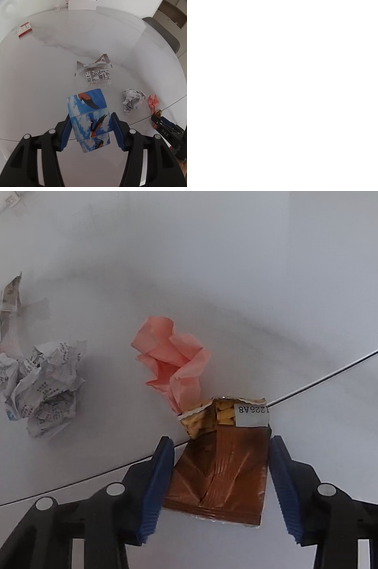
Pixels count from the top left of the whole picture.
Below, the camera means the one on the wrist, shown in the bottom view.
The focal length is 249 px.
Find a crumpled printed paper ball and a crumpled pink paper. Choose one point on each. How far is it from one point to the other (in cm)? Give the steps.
Crumpled printed paper ball: pixel (40, 385), depth: about 11.6 cm
Crumpled pink paper: pixel (173, 361), depth: about 12.5 cm
Difference across the image: about 8.1 cm
Depth difference = 12.5 - 11.6 = 0.9 cm
Straight-line distance = sqrt(difference across the image^2 + depth difference^2) = sqrt(8.1^2 + 0.9^2) = 8.1 cm
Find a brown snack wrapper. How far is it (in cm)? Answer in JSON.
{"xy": [220, 474], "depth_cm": 11.0}
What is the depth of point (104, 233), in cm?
20.2
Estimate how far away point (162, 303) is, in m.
0.162
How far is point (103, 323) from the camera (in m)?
0.163
